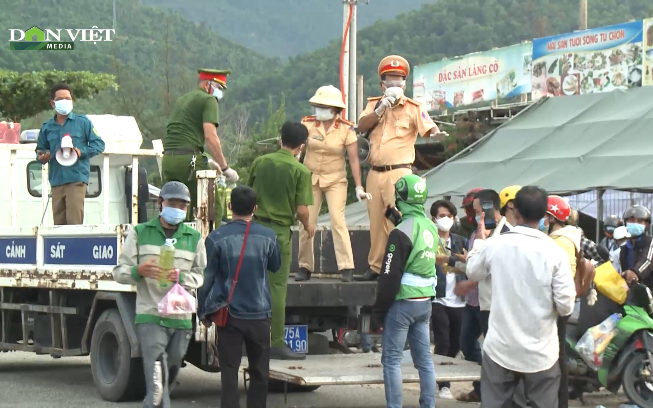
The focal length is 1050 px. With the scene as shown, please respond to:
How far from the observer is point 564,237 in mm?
7578

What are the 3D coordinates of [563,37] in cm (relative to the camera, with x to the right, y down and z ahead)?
(618, -433, 2728)

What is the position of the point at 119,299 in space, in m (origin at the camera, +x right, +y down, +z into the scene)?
(-1.75, 0.80, 8.87)

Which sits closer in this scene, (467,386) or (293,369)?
(293,369)

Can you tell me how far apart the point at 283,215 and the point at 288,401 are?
7.22 ft

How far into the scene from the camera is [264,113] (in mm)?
59906

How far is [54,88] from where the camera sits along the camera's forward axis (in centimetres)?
1045

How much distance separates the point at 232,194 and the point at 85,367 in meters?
6.14

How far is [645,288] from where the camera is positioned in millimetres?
9391

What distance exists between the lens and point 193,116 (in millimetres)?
9219

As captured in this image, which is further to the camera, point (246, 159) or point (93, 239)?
point (246, 159)

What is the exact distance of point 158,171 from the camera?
12.8m

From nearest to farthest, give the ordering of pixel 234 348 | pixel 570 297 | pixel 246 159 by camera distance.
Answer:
pixel 570 297
pixel 234 348
pixel 246 159

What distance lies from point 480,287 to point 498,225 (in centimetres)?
59

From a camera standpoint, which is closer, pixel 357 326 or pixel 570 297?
pixel 570 297

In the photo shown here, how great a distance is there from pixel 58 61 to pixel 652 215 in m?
34.7

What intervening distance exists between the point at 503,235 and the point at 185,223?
9.90 feet

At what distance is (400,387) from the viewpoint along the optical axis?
794 cm

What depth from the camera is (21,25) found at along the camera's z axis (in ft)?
169

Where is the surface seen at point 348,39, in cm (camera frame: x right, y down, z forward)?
(50, -374, 2386)

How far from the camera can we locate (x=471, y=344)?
9.83m

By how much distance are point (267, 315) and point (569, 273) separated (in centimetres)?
234

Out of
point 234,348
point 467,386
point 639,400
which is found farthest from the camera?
point 467,386
